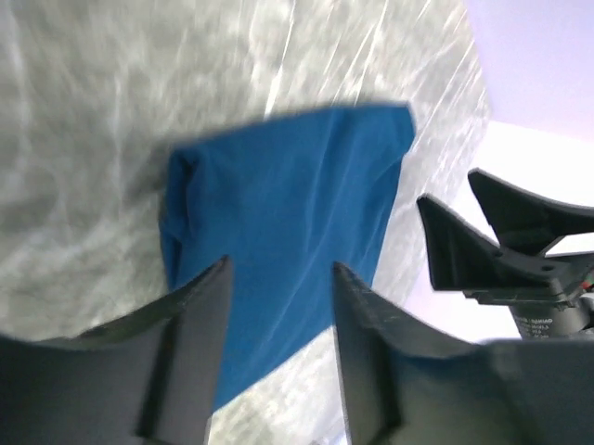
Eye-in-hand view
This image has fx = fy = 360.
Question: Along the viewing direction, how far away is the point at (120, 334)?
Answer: 0.073 m

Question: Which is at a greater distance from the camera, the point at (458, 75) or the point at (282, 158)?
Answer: The point at (458, 75)

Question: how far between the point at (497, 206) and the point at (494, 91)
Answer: 0.361 m

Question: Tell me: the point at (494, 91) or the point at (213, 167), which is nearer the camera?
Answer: The point at (213, 167)

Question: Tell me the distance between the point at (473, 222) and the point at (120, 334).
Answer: 0.795 m

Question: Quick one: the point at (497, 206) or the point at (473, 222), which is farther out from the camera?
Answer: The point at (473, 222)

